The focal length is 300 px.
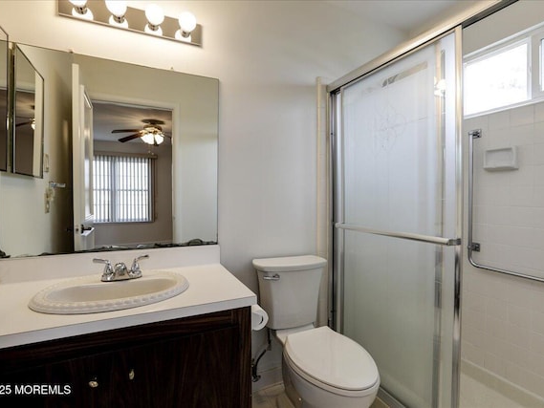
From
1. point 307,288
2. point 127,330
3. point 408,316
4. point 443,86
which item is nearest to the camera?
point 127,330

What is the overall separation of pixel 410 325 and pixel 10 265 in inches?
73.2

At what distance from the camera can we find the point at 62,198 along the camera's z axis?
4.60 ft

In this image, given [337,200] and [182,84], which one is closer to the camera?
[182,84]

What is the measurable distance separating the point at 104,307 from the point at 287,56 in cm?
172

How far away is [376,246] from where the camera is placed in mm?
1701

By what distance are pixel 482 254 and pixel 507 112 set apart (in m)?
0.94

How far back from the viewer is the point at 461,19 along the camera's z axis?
45.8 inches

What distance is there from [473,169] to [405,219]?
0.92 metres

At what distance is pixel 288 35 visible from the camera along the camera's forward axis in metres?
1.93

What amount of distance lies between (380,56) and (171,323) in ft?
5.38

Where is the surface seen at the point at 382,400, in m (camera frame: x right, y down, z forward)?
(0.62, 1.11, 1.65)

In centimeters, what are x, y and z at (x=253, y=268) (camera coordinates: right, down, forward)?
(-11, 40, 182)

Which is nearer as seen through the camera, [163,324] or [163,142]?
[163,324]

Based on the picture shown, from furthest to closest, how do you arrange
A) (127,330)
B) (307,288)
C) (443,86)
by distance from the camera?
(307,288), (443,86), (127,330)

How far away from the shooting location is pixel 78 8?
1.43 meters

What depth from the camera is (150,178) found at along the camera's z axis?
1585 mm

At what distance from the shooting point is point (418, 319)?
143cm

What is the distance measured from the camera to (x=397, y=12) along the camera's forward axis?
2.12 m

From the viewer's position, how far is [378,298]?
5.62 feet

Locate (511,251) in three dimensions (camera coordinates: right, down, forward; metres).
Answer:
(1.50, 0.30, 1.82)

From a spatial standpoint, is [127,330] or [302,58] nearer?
[127,330]

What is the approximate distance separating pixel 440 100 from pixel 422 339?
112 centimetres
